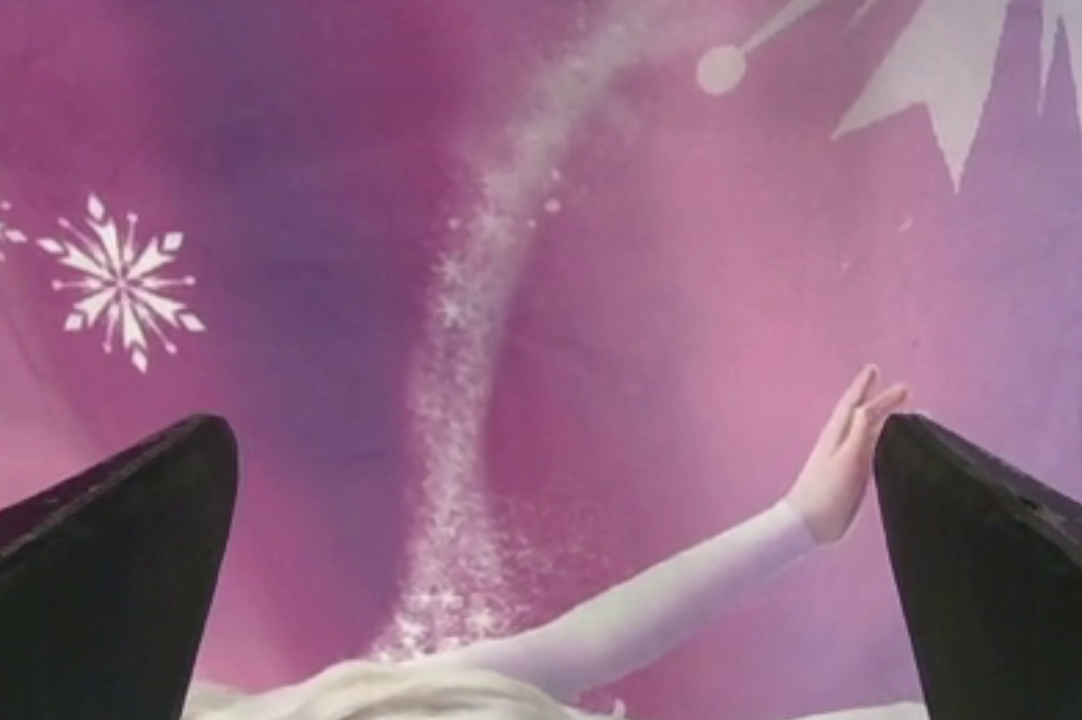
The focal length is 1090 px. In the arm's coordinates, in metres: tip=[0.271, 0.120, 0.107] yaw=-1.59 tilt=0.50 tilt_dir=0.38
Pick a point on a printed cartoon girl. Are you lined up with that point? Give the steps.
Printed cartoon girl: pixel (528, 674)
Spot straight below the gripper: (647, 213)
Offset right in the image ≈ -0.030 m
Offset up in the image ≈ -0.142 m
Image right, in the arm's axes = (cos(yaw), sin(yaw)) = (cos(-1.59), sin(-1.59)) = (-0.019, -1.000)
Image up, in the arm's axes = (-sin(yaw), cos(yaw)) = (1.000, -0.019)
Move = offset right × image right + offset up × image up = -0.030 × (-0.019, -1.000) + (-0.142) × (1.000, -0.019) = (-0.141, 0.033) m
Goal = tip + move = (0.271, 0.120) + (-0.141, 0.033) = (0.130, 0.153) m
Length of the move = √((-0.141)² + 0.033²) = 0.145 m
Lined up (within 0.02 m)? 0.145 ≥ 0.02, so no
